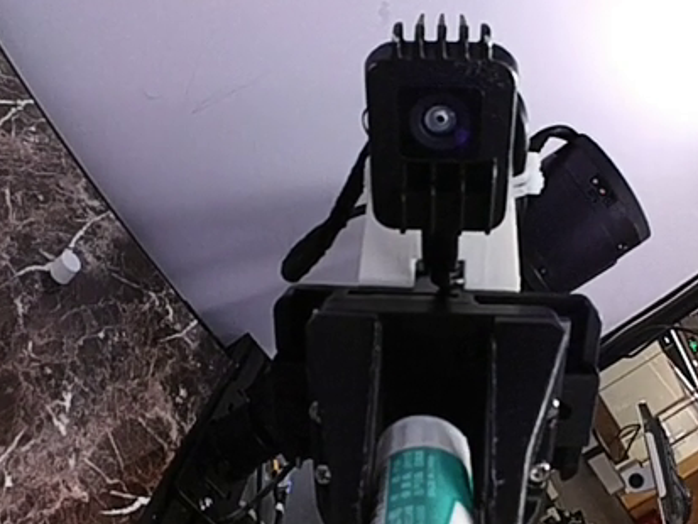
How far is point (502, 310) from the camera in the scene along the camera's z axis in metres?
0.166

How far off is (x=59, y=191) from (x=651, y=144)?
695 mm

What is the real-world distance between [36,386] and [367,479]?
0.405 meters

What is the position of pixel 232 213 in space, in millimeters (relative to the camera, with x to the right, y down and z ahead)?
(-148, -61, 728)

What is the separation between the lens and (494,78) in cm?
13.0

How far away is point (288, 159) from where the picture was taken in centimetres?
69.9

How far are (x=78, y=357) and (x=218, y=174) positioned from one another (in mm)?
311

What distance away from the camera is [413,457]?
11.5 centimetres

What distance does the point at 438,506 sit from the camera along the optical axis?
4.02 inches

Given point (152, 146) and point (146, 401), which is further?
point (152, 146)

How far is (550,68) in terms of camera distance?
625 millimetres

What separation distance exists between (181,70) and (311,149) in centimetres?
19.5

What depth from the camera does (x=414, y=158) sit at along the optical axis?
0.146 m

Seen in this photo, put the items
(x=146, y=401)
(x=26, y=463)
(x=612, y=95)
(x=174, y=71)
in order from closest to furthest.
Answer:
(x=26, y=463)
(x=146, y=401)
(x=612, y=95)
(x=174, y=71)

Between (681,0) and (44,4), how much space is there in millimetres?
823

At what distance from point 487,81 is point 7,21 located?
0.815 metres

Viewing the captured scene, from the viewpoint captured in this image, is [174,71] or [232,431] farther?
[174,71]

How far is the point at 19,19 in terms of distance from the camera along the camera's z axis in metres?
0.679

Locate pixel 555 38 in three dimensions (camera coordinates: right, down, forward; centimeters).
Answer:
(23.6, -26.4, 61.4)

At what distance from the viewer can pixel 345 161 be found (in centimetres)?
69.1

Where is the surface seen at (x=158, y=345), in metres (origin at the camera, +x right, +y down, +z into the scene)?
(-0.205, 0.088, 0.596)

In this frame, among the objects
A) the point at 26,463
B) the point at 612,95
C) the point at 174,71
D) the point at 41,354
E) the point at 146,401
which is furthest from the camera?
the point at 174,71

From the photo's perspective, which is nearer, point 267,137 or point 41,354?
point 41,354
